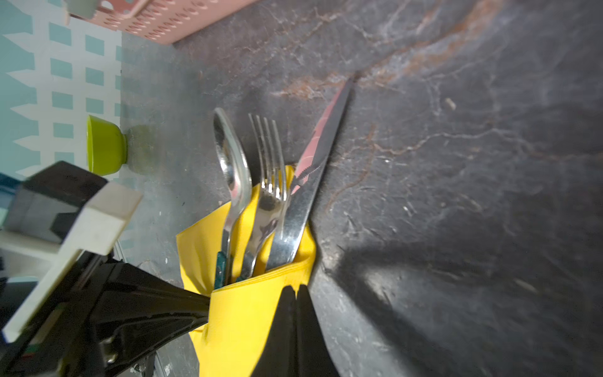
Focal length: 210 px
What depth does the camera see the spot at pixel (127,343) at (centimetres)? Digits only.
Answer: 16.1
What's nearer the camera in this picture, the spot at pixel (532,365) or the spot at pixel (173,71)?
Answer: spot at pixel (532,365)
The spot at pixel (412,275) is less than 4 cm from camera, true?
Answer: no
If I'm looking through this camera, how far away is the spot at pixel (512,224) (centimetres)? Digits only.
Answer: 6.3
